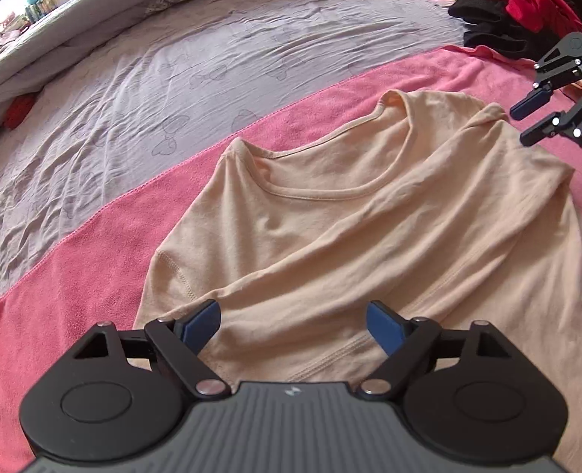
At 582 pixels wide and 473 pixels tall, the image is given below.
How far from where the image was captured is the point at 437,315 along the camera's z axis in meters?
0.152

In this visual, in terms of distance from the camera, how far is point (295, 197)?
0.206 meters

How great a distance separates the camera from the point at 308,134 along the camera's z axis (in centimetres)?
24.7

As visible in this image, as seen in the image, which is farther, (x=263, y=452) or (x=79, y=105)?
(x=79, y=105)

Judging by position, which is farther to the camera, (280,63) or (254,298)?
(280,63)

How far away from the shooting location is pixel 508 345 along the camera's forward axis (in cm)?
6.7

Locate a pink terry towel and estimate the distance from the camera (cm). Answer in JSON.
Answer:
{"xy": [87, 265], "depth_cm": 20.4}

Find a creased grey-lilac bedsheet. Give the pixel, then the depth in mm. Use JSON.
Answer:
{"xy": [143, 88], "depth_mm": 319}

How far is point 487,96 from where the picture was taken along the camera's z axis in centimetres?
27.2

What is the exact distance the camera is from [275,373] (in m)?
0.146

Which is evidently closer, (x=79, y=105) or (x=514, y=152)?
(x=514, y=152)

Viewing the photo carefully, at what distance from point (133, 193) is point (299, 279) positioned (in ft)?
0.585

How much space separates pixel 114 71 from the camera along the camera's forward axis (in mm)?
362

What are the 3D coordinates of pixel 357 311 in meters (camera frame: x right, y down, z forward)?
(0.039, 0.043, 0.157)

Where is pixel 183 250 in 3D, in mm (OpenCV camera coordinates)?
(-77, 10, 189)

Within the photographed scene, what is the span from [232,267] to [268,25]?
0.418 m

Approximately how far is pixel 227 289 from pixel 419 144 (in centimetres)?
20.2

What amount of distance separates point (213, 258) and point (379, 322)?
0.117 meters

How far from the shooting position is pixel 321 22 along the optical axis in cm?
36.9
